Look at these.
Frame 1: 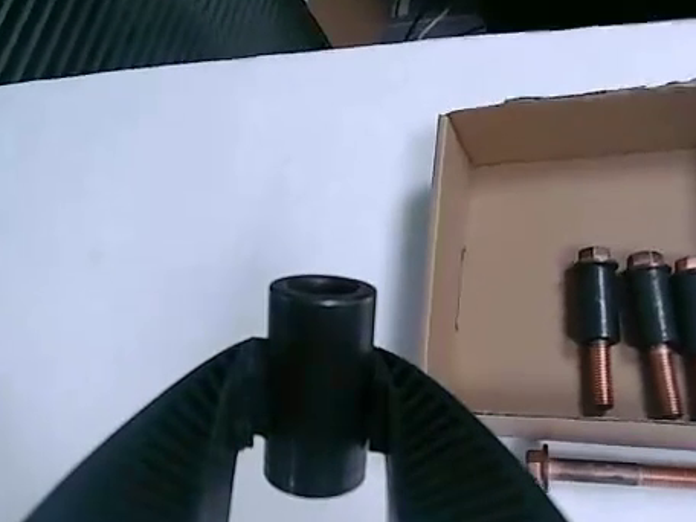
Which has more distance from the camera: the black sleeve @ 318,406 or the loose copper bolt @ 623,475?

loose copper bolt

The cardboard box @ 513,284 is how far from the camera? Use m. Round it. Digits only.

0.34

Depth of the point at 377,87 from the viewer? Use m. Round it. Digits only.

0.42

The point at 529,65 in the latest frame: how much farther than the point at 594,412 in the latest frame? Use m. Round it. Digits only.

0.08

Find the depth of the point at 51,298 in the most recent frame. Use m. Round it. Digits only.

0.47

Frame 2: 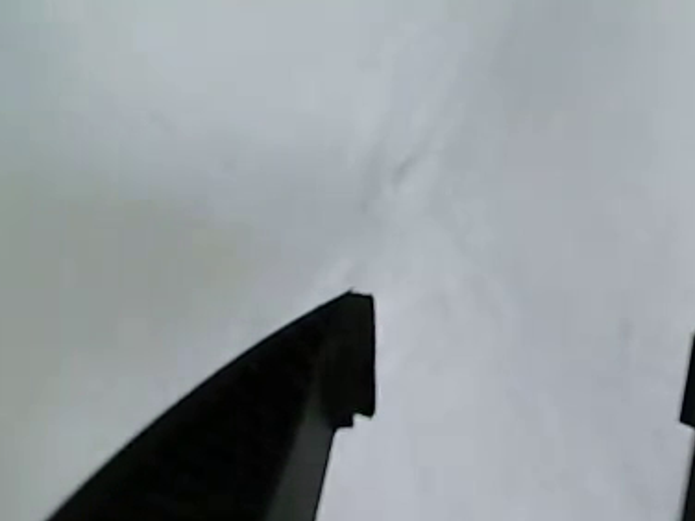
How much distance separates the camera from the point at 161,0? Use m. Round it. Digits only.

0.23

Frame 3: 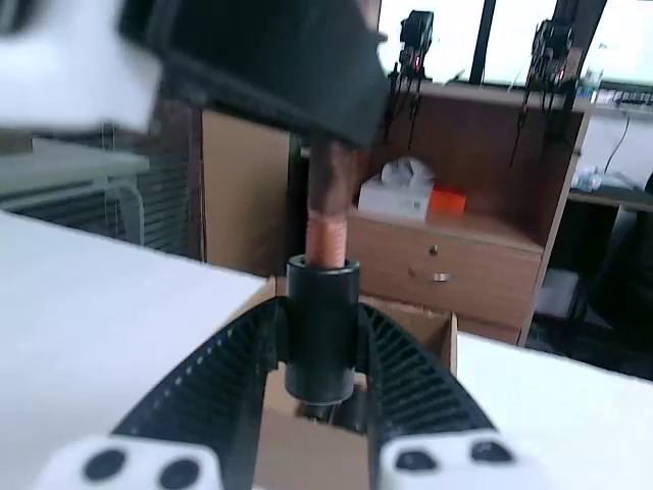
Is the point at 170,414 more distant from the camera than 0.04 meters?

yes

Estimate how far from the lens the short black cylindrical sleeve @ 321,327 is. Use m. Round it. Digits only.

0.12

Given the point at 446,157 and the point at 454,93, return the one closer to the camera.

point at 454,93

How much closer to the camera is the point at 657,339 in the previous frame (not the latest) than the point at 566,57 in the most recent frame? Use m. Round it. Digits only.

0.64

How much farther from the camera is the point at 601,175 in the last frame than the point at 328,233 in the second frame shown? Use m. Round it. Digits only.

1.05

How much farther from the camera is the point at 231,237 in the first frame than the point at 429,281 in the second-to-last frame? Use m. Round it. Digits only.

0.21

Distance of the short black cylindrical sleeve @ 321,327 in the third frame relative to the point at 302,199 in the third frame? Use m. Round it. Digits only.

1.22

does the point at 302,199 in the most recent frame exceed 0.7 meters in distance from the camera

yes

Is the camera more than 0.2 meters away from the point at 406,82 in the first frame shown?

yes

